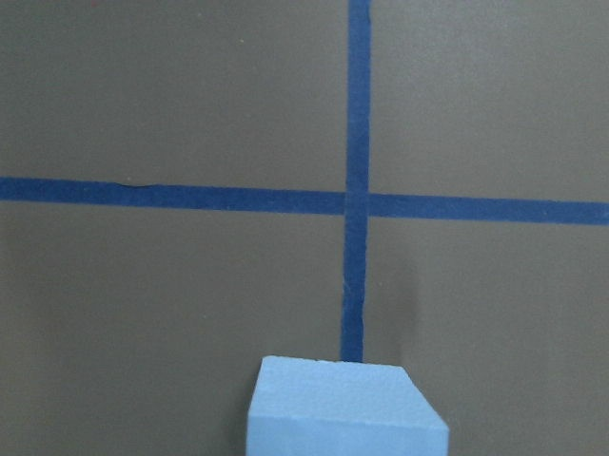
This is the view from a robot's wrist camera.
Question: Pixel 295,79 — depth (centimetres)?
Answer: 19.2

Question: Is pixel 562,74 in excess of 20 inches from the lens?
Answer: no

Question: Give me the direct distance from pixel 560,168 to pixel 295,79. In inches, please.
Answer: 4.9

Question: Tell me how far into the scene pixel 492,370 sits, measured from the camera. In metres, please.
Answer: 0.192

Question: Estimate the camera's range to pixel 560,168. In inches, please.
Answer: 7.6

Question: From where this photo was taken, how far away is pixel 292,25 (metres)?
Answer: 0.192

